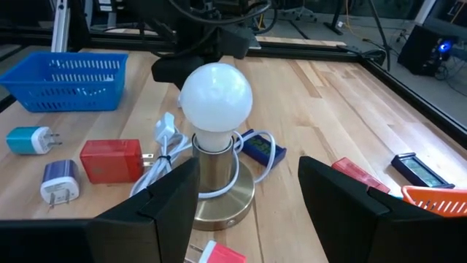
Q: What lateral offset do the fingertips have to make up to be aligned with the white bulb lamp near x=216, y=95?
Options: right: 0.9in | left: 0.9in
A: left: 0.9in
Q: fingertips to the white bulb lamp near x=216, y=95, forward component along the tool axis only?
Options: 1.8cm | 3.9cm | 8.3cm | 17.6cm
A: 8.3cm
